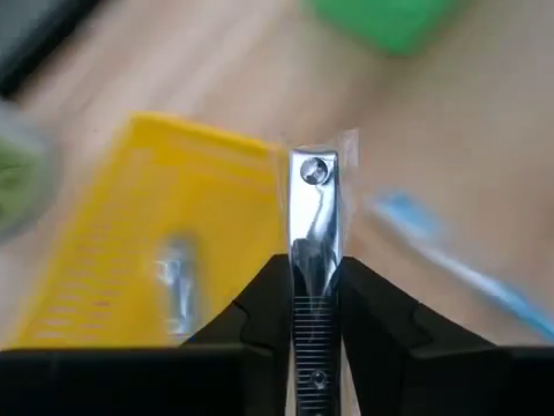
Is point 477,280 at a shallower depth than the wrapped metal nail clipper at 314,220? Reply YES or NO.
NO
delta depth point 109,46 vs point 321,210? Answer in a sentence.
Along the depth axis, point 109,46 lies beyond point 321,210 by 8.6 inches.
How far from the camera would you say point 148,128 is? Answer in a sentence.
From the viewpoint of this photo, point 148,128 is 8.5 inches away.
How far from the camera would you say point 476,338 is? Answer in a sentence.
From the viewpoint of this photo, point 476,338 is 2.4 inches away.
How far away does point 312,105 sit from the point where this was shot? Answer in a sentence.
Point 312,105 lies at roughly 10.1 inches from the camera.
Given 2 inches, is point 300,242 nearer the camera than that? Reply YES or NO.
NO
